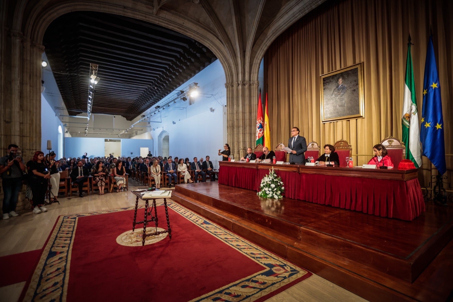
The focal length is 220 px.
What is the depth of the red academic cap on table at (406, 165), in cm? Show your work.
Endpoints: (397, 168), (415, 166)
Physical size ≈ 23.8 cm
Size in the image = √((415 - 397)² + (168 - 166)²) = 18 px
Distance from the camera = focal length × physical size / size in the image = 220 × 23.8 / 18 = 290.9 cm
